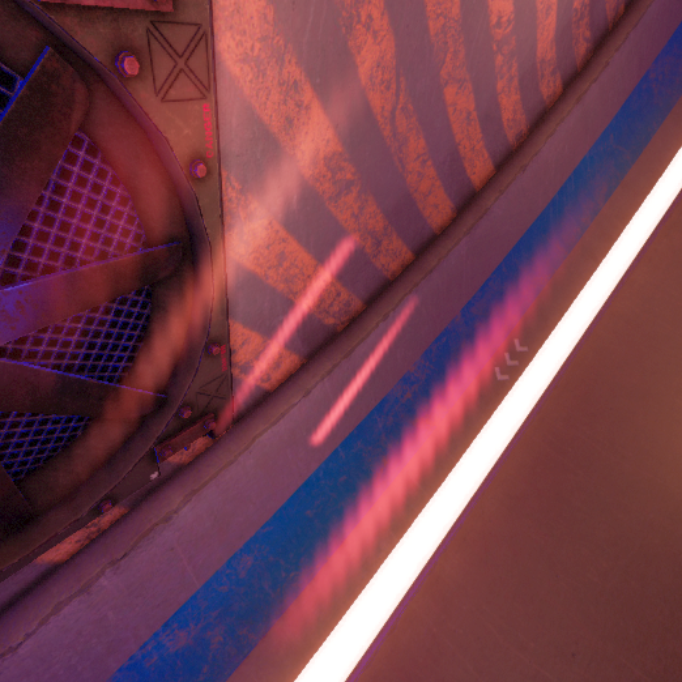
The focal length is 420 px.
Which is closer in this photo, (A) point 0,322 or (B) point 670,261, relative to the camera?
(A) point 0,322

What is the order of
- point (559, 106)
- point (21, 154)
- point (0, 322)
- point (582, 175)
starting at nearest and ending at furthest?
1. point (21, 154)
2. point (0, 322)
3. point (559, 106)
4. point (582, 175)

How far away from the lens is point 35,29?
109 inches

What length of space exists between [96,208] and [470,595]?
9.10m

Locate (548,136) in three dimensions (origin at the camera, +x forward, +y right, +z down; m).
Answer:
(11.31, 5.41, -5.34)

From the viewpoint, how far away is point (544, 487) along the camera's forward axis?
9.53 meters

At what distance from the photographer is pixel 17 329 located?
11.5 ft

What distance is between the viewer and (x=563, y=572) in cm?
848

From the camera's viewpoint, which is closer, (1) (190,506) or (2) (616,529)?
(1) (190,506)

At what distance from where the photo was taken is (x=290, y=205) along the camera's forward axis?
6.48m

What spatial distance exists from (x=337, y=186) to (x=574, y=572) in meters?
8.86

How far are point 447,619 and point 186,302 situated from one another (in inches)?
303

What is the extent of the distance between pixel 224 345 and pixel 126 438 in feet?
5.54

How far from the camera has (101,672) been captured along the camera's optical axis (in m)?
5.80

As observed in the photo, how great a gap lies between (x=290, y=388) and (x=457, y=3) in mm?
7218

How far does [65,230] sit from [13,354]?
1245 millimetres

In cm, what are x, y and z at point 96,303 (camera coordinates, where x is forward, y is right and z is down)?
(397, -236, -35)

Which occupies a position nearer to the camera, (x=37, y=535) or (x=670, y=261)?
(x=37, y=535)

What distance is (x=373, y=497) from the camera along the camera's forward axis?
8.87 m

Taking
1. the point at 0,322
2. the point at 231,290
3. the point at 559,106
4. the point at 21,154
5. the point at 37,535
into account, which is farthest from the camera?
the point at 559,106

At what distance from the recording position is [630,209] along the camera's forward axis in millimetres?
12959

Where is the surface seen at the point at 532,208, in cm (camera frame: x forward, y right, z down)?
(1165, 519, -358)

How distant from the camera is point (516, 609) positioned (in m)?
8.08
